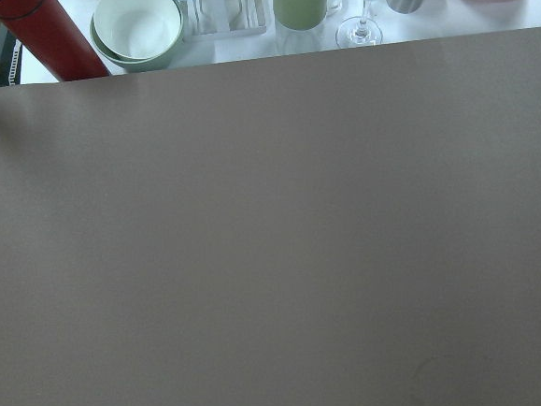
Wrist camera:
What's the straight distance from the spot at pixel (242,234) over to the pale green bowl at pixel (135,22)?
approx. 37.1 cm
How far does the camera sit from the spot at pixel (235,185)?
approx. 49.4 cm
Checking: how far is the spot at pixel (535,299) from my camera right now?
approx. 44.2 cm
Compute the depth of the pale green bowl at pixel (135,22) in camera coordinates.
approx. 63.3 cm
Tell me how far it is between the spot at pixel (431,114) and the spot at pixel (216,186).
approx. 26.5 cm
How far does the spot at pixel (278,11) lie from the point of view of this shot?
approx. 54.9 cm
